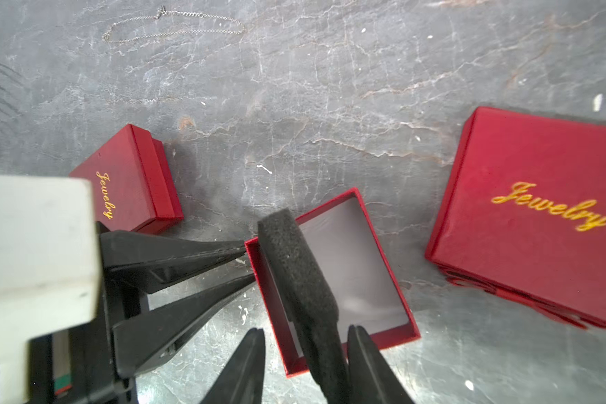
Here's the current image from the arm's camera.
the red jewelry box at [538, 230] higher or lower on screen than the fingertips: higher
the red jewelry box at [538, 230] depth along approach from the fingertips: 35 mm
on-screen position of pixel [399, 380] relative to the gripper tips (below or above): below
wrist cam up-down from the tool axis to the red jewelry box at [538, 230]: up: 27 mm
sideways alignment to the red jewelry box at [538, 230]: right: 114 mm
